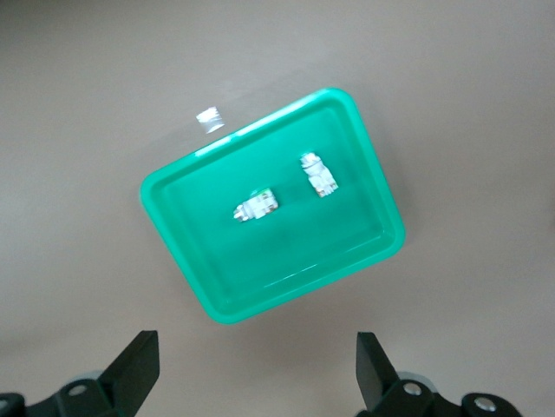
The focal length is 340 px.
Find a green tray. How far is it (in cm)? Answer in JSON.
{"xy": [249, 267], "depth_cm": 55.9}
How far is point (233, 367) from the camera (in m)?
0.610
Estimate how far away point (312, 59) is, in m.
0.489
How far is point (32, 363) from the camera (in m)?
0.606
